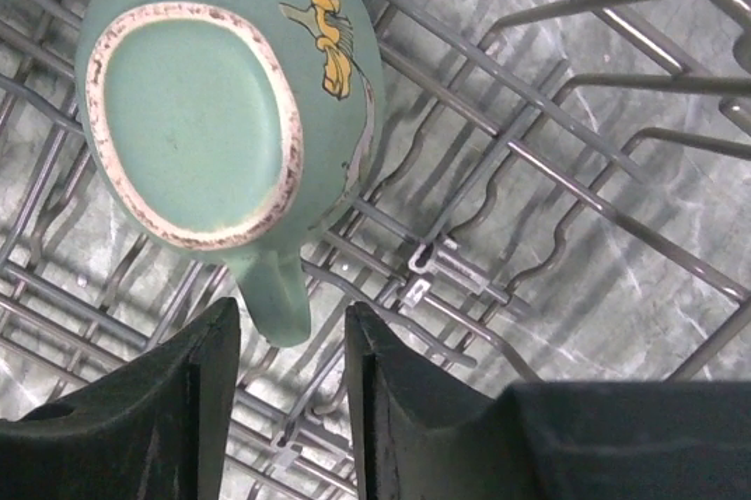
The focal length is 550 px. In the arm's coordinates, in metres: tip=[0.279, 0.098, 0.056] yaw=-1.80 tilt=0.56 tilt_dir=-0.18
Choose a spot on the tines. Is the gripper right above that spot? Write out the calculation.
Tines: at (611, 80)
Going straight down, the gripper lands at: (301, 308)
Gap right in the image ~ 0.085 m
Gap up in the image ~ 0.060 m
Image right, in the arm's axes = (cos(yaw), sin(yaw)) = (cos(-1.80), sin(-1.80)) = (-0.227, -0.974)
Image up, in the arm's axes = (-sin(yaw), cos(yaw)) = (0.974, -0.227)
Move = gap right * image right + gap up * image up = 0.085 * (-0.227, -0.974) + 0.060 * (0.974, -0.227) = (0.039, -0.096) m
Target = tip + move = (0.279, 0.098) + (0.039, -0.096) = (0.318, 0.002) m
Length of the move = sqrt(0.039**2 + (-0.096)**2) = 0.104 m
Lined up (within 0.02 m)? 0.104 >= 0.02, so no
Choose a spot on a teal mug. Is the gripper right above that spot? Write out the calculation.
Teal mug: at (223, 105)
Going straight down, the gripper lands at: (301, 308)
Gap right in the image ~ -0.013 m
Gap up in the image ~ 0.056 m
Image right, in the arm's axes = (cos(yaw), sin(yaw)) = (cos(-1.80), sin(-1.80)) = (-0.227, -0.974)
Image up, in the arm's axes = (-sin(yaw), cos(yaw)) = (0.974, -0.227)
Move = gap right * image right + gap up * image up = -0.013 * (-0.227, -0.974) + 0.056 * (0.974, -0.227) = (0.057, 0.000) m
Target = tip + move = (0.279, 0.098) + (0.057, 0.000) = (0.336, 0.098) m
Length of the move = sqrt(0.057**2 + 0.000**2) = 0.057 m
Lined up (within 0.02 m)? 0.057 >= 0.02, so no
